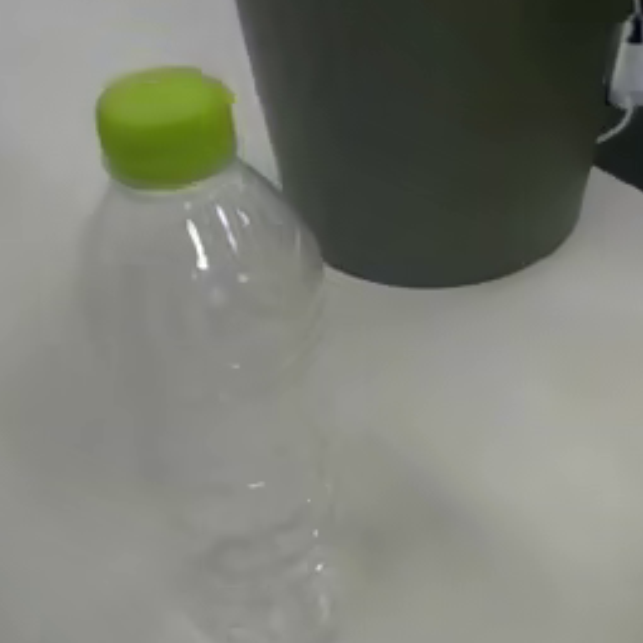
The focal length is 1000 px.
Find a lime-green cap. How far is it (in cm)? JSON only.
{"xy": [157, 127], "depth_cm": 21.6}
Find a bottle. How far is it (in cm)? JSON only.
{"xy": [210, 311], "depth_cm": 23.9}
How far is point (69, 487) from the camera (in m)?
0.425
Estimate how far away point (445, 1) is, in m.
0.369
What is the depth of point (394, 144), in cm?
42.5
